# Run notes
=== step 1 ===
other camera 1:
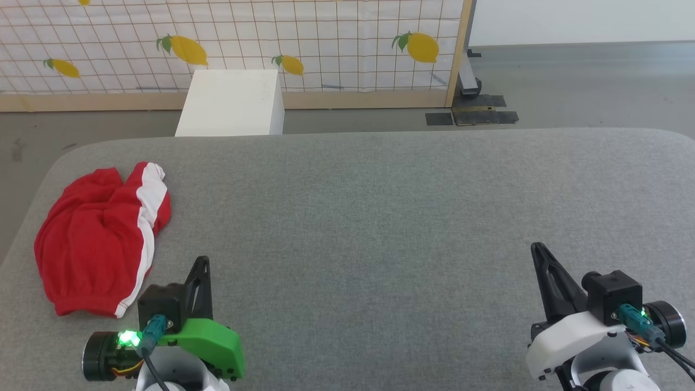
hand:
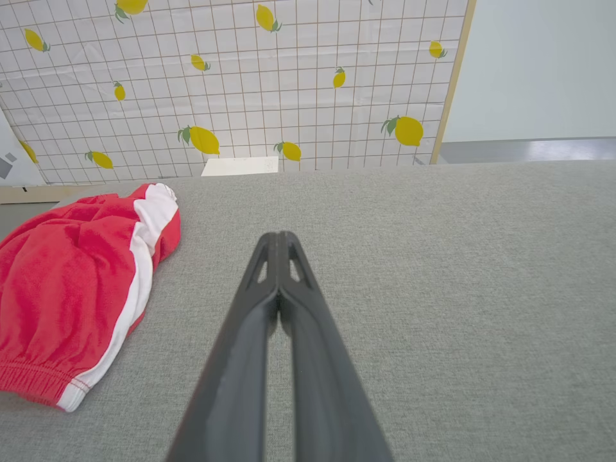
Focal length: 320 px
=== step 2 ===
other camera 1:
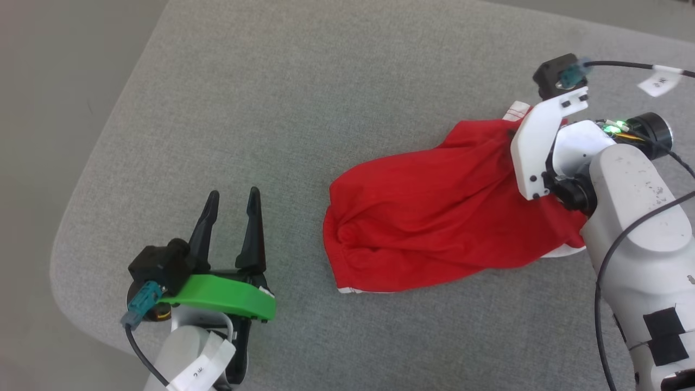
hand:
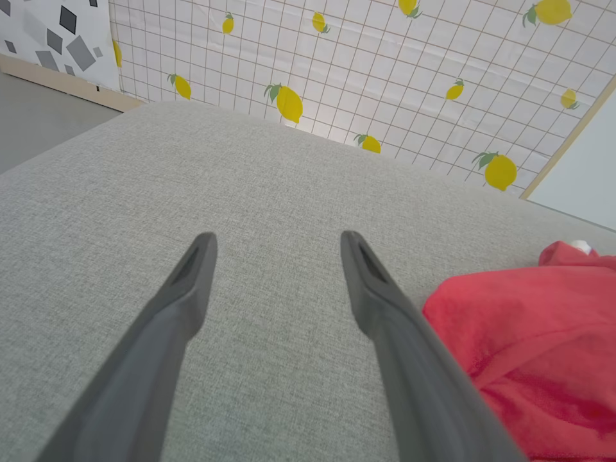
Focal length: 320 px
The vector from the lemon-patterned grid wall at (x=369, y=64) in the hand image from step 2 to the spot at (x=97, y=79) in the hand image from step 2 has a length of 87.0 cm.
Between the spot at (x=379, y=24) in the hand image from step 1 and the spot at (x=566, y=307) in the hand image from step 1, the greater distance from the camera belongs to the spot at (x=379, y=24) in the hand image from step 1.
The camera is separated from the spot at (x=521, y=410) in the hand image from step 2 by 15.0 cm.
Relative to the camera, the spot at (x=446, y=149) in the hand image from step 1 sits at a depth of 115.6 cm.
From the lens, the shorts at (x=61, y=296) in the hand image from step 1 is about 20.2 cm away.
